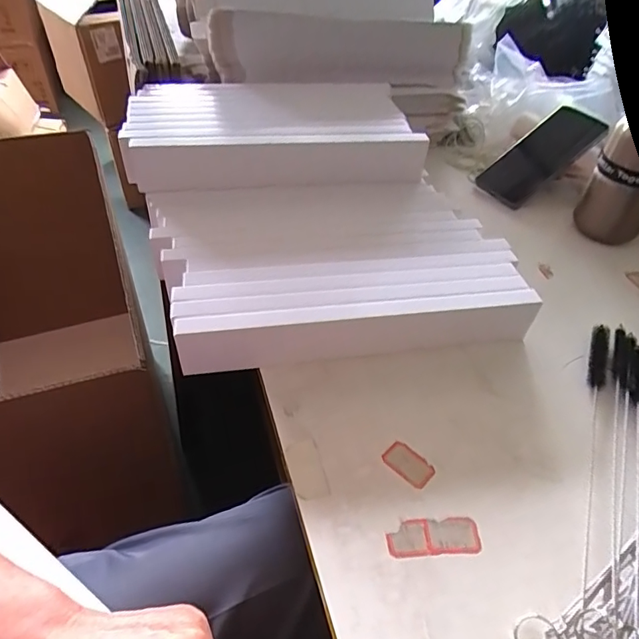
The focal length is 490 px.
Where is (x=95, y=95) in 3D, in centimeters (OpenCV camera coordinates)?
(-79.8, -79.8, 173.2)

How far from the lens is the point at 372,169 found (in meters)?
0.528

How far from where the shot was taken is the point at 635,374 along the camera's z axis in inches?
16.34

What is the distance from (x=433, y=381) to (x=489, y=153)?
427 mm

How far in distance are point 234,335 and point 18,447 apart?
0.932 feet

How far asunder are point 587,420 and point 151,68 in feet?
2.031

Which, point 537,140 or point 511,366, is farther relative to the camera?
point 537,140

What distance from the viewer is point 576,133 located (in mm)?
609

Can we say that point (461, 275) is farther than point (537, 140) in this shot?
No

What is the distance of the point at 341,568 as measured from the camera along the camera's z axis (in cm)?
30.5

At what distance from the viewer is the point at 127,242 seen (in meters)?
1.502

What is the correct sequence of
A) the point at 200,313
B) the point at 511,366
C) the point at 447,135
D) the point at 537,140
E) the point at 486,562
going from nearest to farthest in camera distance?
the point at 486,562 < the point at 200,313 < the point at 511,366 < the point at 537,140 < the point at 447,135

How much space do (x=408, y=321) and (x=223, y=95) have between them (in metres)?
0.383

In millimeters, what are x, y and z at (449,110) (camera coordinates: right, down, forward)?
(179, -287, 669)

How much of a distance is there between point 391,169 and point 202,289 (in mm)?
257

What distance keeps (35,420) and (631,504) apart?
20.54 inches

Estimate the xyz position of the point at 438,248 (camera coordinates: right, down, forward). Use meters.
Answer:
(0.113, -0.068, 0.460)

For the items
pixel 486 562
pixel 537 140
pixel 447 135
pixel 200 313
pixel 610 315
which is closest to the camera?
pixel 486 562

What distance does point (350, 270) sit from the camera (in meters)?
0.438

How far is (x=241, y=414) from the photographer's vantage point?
567 millimetres

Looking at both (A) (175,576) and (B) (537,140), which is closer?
(A) (175,576)

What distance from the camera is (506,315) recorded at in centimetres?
42.1

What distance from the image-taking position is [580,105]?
0.675 m
